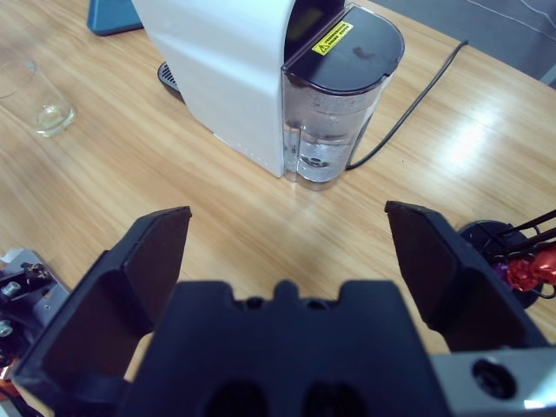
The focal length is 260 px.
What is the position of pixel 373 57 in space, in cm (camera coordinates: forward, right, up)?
(20.4, 7.0, 13.0)

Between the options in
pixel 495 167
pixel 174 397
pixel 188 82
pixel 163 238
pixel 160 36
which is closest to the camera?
pixel 174 397

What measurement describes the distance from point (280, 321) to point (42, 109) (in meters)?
0.494

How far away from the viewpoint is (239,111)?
11.11 inches

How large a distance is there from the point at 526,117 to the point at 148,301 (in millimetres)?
558

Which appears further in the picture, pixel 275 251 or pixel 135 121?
pixel 135 121

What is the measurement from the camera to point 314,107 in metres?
0.215

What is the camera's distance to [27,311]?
0.916 ft

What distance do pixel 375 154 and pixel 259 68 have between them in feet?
0.726

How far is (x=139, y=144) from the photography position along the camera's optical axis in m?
0.379

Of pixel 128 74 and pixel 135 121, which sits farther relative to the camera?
pixel 128 74

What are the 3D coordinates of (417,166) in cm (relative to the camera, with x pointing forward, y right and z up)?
(36.4, 18.6, 7.7)

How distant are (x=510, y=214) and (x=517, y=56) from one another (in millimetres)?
1875

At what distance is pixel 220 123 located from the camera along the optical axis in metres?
0.339

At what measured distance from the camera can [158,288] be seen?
0.094 meters

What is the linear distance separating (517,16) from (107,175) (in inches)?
101.24

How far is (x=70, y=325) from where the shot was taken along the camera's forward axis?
61 millimetres

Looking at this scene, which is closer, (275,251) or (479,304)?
(479,304)

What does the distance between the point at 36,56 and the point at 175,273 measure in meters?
0.627

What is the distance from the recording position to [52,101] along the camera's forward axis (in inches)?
14.21

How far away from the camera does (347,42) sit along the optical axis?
0.693 feet

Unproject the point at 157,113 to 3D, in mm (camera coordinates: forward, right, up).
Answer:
(400, -198, 167)

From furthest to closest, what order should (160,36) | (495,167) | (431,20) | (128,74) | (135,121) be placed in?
1. (431,20)
2. (128,74)
3. (135,121)
4. (495,167)
5. (160,36)
